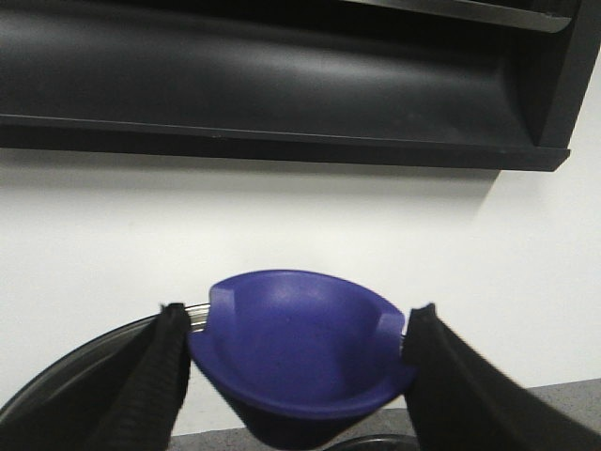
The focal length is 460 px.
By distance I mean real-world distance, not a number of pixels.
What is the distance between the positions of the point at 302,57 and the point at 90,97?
0.520 feet

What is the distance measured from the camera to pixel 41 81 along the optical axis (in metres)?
0.305

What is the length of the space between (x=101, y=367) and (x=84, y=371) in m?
0.160

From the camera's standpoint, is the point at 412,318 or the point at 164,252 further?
the point at 164,252

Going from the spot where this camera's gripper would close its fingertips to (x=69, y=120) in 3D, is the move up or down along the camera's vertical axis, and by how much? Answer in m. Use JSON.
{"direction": "up", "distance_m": 0.088}

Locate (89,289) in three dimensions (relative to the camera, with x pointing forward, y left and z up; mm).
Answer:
(400, 181, -71)

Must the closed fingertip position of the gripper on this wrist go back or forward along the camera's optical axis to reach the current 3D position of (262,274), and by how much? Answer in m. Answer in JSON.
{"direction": "forward", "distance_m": 0.030}

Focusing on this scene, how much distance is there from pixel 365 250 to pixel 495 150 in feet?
0.505

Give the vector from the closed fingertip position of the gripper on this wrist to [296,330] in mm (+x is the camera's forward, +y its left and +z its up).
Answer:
(25, 1, -5)

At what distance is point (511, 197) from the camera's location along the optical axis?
503 millimetres

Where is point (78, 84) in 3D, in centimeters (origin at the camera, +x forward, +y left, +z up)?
(31.2, 14.9, 8.2)

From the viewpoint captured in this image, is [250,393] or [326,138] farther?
[326,138]

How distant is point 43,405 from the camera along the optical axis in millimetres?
69

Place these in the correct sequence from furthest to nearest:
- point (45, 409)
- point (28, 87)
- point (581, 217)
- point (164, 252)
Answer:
point (581, 217) → point (164, 252) → point (28, 87) → point (45, 409)

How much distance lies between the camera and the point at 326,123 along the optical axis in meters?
0.362

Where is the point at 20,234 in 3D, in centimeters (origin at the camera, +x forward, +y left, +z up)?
(37.2, 22.4, -2.2)

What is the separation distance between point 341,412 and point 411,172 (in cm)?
38.4

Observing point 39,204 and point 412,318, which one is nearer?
point 412,318

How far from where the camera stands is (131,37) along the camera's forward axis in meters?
0.329

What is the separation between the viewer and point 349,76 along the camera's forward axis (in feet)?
1.238

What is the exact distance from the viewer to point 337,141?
0.354 metres

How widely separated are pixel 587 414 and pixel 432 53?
47.4 cm

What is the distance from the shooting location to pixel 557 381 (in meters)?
0.611

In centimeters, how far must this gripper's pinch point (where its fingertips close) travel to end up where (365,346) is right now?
2.6

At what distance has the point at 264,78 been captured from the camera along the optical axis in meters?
0.354

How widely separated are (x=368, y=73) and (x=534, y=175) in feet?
0.796

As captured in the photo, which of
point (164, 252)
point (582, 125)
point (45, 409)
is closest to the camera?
point (45, 409)
